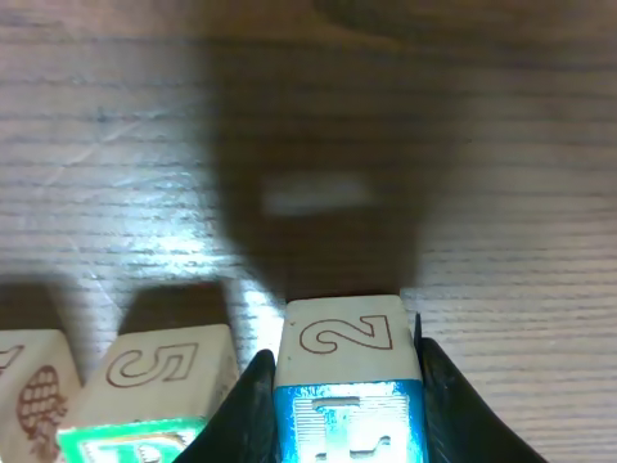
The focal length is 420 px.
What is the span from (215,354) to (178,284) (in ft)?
0.07

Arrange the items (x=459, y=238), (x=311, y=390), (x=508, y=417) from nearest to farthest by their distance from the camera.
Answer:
(x=311, y=390), (x=459, y=238), (x=508, y=417)

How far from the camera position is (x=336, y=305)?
0.344ft

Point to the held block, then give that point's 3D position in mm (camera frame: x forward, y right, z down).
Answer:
(342,337), at (92, 8, 23)

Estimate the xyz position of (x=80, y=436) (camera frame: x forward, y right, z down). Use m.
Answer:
(0.085, -0.045, 0.041)

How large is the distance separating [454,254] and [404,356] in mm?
34

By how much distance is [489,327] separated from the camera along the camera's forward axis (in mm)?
114

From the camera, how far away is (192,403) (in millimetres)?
88

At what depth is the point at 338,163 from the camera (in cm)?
9.5

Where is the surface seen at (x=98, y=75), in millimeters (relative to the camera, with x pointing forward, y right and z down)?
(86, -42, -32)

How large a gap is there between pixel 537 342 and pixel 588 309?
17 mm

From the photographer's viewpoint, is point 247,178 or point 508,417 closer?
point 247,178

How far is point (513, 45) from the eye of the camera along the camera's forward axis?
0.09 m

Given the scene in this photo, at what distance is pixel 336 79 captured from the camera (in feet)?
0.29

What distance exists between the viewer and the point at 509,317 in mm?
113

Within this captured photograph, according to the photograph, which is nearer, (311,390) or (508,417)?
(311,390)

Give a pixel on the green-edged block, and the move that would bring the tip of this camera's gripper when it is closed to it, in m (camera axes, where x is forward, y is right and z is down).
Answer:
(166, 367), offset (0.004, -0.039, -0.003)

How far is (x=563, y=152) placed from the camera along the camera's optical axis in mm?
95
